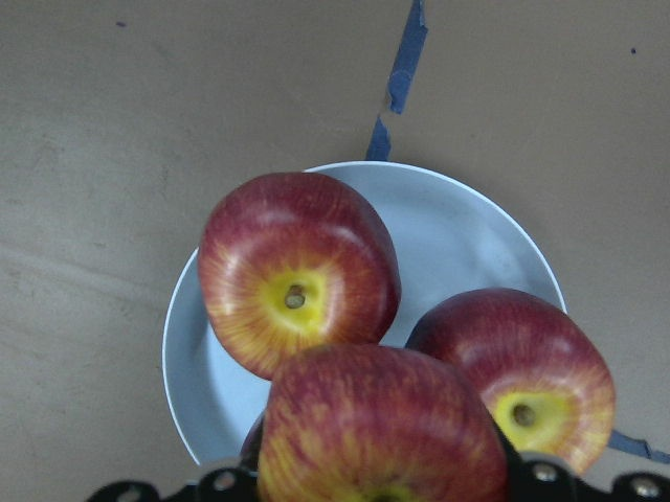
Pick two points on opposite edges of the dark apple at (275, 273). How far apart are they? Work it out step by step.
Real span ≈ 6.9 cm
Opposite edges: (203, 299), (388, 234)
Span in pixels = √((388 − 203)² + (299 − 234)²) = 196 px
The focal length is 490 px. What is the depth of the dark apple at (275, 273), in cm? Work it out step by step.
Depth = focal length × real span / span in pixels = 490 × 6.9 / 196 = 17.2 cm
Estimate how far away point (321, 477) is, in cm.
11.1
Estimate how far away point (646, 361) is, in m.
0.235
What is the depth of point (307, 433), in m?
0.114
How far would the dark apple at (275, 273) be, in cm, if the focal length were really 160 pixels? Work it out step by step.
Depth = focal length × real span / span in pixels = 160 × 6.9 / 196 = 5.6 cm
